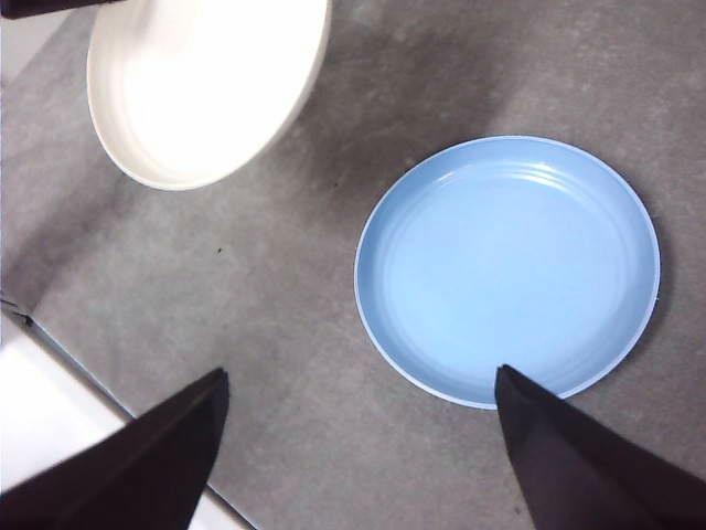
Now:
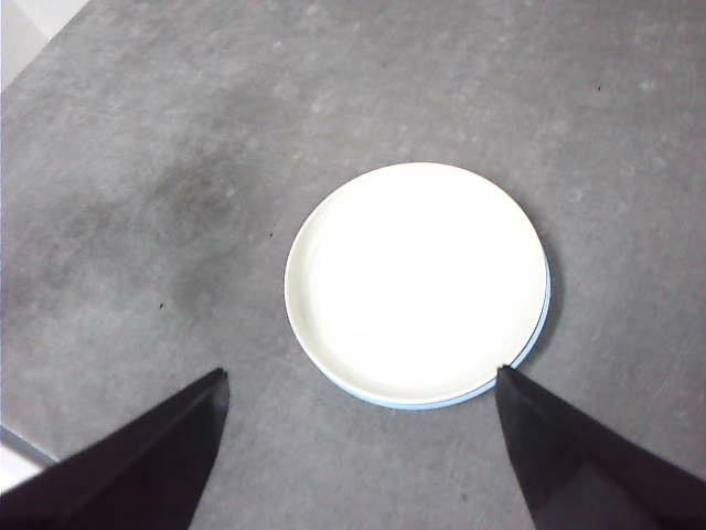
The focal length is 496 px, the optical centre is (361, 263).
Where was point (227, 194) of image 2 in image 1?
[294, 135]
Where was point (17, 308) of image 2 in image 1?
[84, 235]
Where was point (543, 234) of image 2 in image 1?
[656, 216]
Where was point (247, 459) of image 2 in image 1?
[291, 425]
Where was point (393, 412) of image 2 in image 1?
[447, 403]
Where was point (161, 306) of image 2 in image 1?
[219, 250]
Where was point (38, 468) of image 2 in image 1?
[95, 399]
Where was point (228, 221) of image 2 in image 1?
[293, 165]
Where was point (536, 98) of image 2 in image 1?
[672, 42]
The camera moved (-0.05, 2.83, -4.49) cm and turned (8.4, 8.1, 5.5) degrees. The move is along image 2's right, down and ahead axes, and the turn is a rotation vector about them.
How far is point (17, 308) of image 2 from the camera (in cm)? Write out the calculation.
Match in image 1: (84, 235)
Lens distortion: small
With the camera's turn undone = (84, 235) rotated by (-8.4, -8.1, -5.5) degrees = (-17, 342)
Disparity in x = -17 − 17 = -34 px
Pixels from centre = -17 − 361 = -378 px
Depth = (focal length × move right − pixels from centre × move ahead) / disparity = (496 × (-0.05) − (-378) × (-4.49)) / (-34) = (-24.8 − 1697.22) / (-34) = -1722.02 / (-34) = 50.6 cm
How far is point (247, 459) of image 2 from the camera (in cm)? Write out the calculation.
Match in image 1: (291, 425)
Lens distortion: small
With the camera's turn undone = (291, 425) rotated by (-8.4, -8.1, -5.5) degrees = (232, 527)
Disparity in y = 527 − 459 = 68 px
Pixels from centre = 527 − 263 = 264 px
Depth = (focal length × move down − pixels from centre × move ahead) / disparity = (496 × 2.83 − 264 × (-4.49)) / 68 = (1403.68 − (-1185.36)) / 68 = 2589.04 / 68 = 38.1 cm
